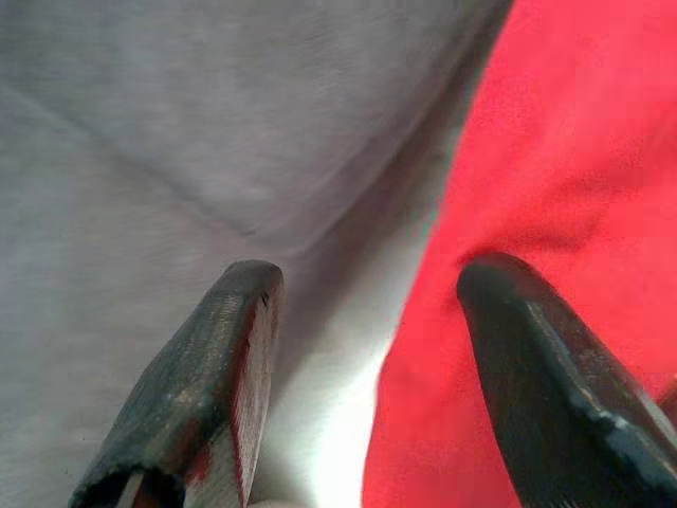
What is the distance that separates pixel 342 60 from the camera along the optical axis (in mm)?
334

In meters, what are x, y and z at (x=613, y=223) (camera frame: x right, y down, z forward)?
(0.060, -0.006, 0.094)

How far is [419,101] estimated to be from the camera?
368mm

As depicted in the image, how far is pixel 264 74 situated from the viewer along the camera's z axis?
1.102ft

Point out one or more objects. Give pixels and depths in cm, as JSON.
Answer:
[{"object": "red fabric", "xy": [571, 138], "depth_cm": 9.0}]

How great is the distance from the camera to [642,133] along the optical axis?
8.7 centimetres

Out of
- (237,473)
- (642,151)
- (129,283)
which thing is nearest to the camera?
(237,473)

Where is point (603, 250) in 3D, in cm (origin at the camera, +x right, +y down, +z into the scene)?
(5.9, 0.0, 9.5)

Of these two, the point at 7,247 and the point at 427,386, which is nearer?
the point at 427,386

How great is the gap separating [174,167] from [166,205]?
0.03 m

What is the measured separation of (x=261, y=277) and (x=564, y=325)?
54mm

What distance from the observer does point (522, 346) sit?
0.07 metres

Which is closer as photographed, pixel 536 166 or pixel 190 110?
pixel 536 166

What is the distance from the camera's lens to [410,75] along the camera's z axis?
0.35 metres

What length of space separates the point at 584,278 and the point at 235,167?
0.944ft

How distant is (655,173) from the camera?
0.09 meters

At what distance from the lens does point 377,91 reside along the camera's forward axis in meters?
0.34

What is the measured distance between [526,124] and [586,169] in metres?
0.02
